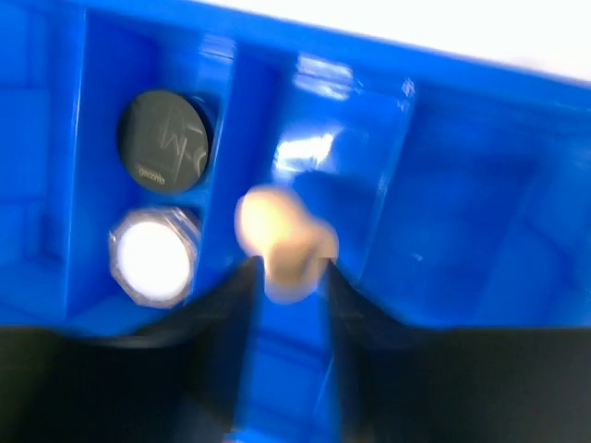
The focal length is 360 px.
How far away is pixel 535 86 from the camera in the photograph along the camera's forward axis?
12.5cm

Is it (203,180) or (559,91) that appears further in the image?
(203,180)

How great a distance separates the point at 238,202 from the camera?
0.712 ft

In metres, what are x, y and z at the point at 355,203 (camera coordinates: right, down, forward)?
(0.032, -0.009, 0.226)

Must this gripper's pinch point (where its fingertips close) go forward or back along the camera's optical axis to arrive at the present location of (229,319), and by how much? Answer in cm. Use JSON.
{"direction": "back", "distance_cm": 3.1}

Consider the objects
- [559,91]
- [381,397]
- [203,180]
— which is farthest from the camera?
[203,180]

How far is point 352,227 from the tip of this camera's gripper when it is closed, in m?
0.089

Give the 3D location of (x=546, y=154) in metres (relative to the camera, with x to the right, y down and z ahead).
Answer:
(0.132, -0.035, 0.196)

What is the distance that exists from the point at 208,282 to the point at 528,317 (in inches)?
5.89

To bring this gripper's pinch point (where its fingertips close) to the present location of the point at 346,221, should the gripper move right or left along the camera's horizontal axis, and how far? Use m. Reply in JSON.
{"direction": "right", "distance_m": 0.033}

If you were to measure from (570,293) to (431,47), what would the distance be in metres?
0.142

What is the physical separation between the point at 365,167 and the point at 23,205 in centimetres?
24.7

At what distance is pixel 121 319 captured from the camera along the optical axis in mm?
237

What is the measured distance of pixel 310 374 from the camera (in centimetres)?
23.2

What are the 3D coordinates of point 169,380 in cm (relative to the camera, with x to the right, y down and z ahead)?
(-2.7, 3.2, 7.2)

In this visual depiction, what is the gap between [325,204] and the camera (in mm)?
230

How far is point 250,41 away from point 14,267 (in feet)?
0.819

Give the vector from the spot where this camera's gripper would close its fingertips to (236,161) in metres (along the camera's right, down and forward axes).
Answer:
(-0.031, -0.050, 0.051)

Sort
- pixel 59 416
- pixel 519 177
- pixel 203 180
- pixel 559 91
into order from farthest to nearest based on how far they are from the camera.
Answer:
pixel 203 180
pixel 519 177
pixel 559 91
pixel 59 416

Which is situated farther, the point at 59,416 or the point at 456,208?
the point at 456,208

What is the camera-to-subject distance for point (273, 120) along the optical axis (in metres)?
0.223

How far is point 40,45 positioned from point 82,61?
89 mm

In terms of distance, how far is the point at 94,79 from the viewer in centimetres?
19.3

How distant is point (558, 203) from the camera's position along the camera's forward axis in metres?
0.175

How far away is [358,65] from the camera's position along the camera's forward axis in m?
0.142

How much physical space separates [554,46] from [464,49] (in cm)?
4.4

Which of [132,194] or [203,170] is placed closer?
[203,170]
